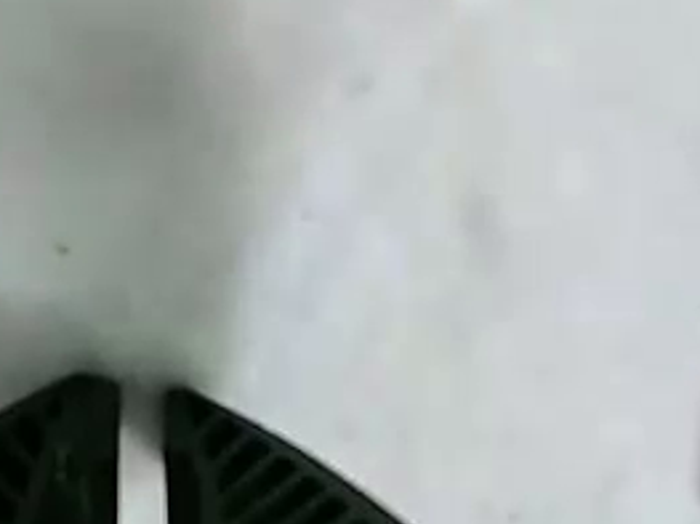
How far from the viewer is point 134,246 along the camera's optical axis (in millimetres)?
106

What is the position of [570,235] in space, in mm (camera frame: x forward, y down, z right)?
(113, -2, 20)

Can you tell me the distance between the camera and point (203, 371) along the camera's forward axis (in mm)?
116

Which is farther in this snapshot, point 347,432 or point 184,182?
point 347,432

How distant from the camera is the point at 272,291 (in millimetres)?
112

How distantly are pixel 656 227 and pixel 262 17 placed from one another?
43 millimetres

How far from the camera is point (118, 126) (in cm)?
9.9

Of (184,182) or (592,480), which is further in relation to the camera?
(592,480)

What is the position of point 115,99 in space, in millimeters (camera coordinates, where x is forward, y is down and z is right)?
(97, -13, -19)

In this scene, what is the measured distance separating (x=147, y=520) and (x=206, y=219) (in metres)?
0.039

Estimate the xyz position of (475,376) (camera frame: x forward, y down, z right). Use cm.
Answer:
(12.2, 1.1, 1.2)

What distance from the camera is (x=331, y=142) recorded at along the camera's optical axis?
10.3cm

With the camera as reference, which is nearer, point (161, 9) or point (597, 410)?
point (161, 9)

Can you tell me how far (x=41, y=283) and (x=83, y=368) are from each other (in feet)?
0.037

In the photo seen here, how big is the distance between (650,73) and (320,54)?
28 millimetres

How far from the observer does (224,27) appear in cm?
9.5

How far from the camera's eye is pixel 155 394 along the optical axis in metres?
0.117

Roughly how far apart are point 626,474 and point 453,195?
0.140 feet

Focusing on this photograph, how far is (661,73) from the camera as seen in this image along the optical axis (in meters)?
0.104

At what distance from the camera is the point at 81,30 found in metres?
0.093

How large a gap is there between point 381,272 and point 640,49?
0.029 m
